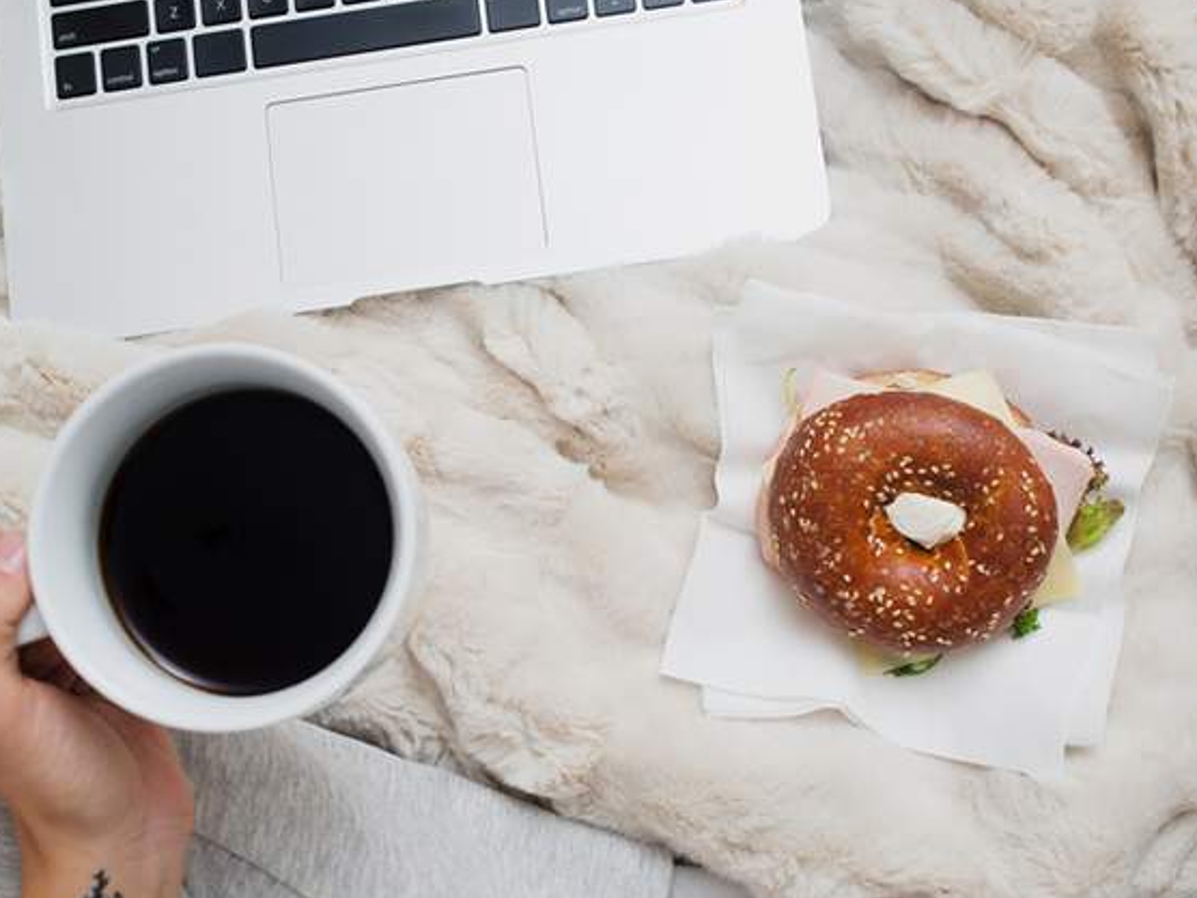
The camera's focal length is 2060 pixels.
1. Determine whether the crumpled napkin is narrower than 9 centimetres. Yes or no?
No
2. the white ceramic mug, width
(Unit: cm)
That'd be about 10.1 centimetres.
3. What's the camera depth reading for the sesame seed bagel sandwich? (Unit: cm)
Roughly 67.3 centimetres from the viewpoint.
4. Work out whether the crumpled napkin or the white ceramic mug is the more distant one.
Farther: the crumpled napkin
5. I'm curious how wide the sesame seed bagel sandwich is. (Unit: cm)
Best guess: 11.3 centimetres.
